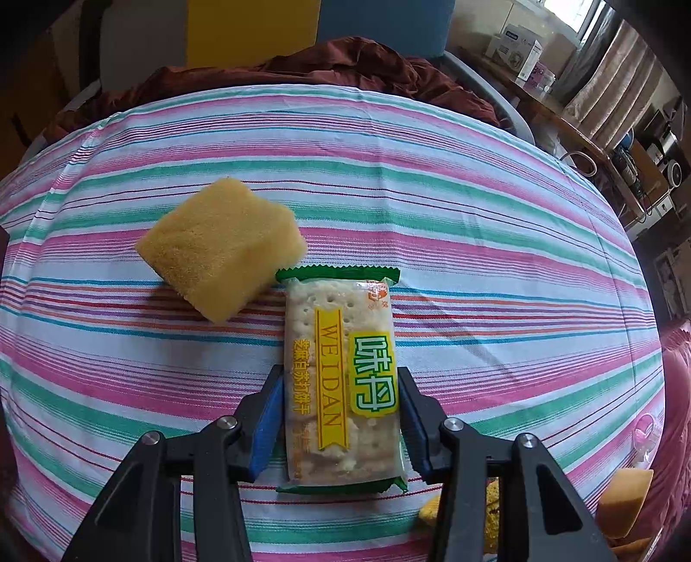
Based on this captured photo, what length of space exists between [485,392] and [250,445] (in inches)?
4.98

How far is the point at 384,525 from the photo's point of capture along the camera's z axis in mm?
95

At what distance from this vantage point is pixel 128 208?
14.0cm

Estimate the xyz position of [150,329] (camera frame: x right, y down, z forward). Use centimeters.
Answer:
(-10.1, 1.5, 11.6)

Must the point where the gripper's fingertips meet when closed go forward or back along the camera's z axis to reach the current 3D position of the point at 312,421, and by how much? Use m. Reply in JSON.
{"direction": "back", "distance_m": 0.030}

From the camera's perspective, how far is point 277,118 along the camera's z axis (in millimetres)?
195

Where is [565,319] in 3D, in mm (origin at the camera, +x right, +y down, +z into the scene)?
(186, 15, 160)

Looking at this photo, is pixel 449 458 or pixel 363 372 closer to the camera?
pixel 449 458

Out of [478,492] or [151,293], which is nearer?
[478,492]

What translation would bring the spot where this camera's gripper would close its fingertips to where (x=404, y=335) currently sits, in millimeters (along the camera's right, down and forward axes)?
(33, -19, 7)

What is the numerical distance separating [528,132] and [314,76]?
0.419 meters

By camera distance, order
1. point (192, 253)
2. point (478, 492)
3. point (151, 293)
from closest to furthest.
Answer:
1. point (478, 492)
2. point (192, 253)
3. point (151, 293)

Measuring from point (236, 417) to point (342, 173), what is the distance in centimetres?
16.8

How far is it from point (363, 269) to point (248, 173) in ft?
0.372

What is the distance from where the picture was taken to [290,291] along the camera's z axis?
12.2cm

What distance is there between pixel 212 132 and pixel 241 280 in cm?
17.3

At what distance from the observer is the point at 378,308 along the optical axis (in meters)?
0.118

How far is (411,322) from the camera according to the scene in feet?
0.459

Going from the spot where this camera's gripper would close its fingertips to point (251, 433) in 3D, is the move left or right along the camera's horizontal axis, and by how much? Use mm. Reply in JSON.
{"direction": "left", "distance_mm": 29}

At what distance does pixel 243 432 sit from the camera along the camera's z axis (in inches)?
2.90

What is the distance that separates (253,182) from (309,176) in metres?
0.039

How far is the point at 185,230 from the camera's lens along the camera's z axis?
10.5 centimetres

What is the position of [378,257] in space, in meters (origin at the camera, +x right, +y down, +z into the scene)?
(0.023, -0.025, 0.152)

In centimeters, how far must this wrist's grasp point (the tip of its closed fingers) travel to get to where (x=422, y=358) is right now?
4.3

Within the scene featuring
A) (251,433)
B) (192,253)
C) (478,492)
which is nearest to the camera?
(478,492)

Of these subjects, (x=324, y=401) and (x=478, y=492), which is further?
(x=324, y=401)

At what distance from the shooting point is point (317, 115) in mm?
203
